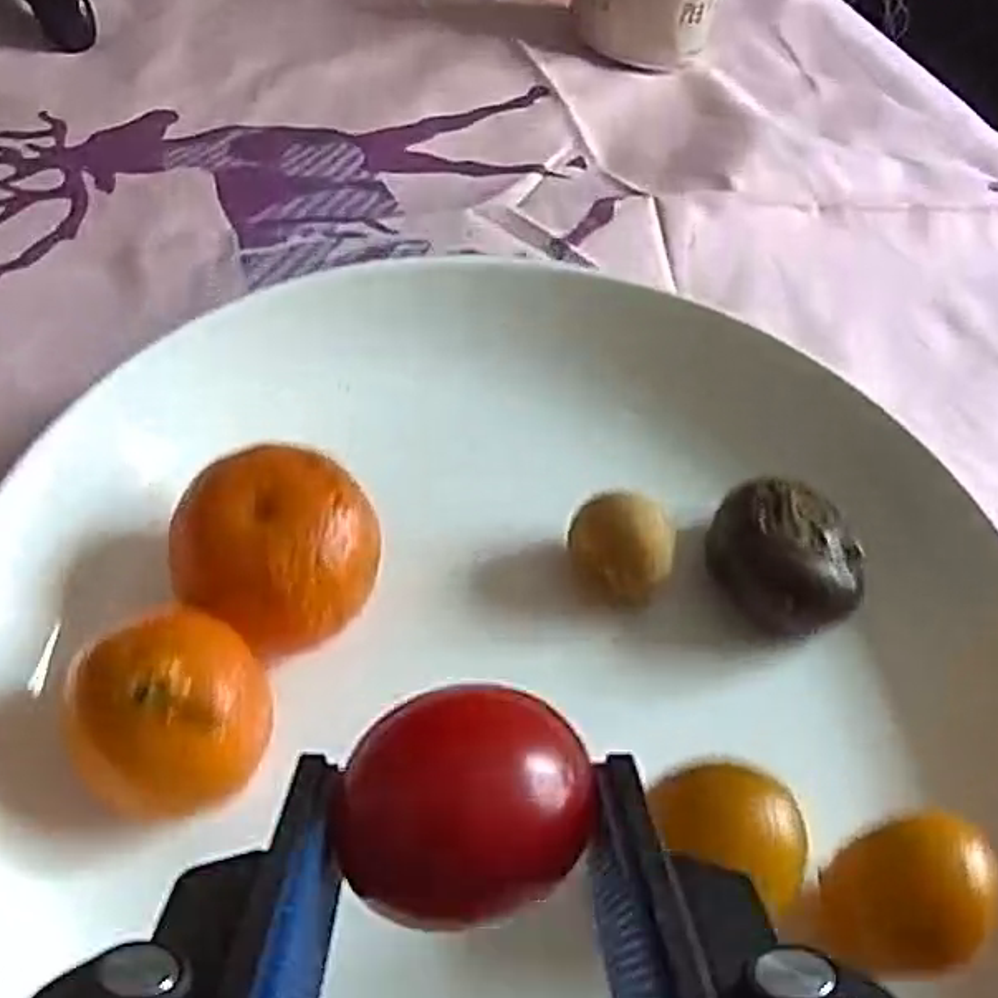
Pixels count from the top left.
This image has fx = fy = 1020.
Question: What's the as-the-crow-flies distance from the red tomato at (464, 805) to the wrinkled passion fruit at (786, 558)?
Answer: Estimated: 144 millimetres.

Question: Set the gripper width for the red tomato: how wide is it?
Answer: About 30 millimetres, judging by the image.

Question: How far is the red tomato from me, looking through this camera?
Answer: It's roughly 106 millimetres from the lens.

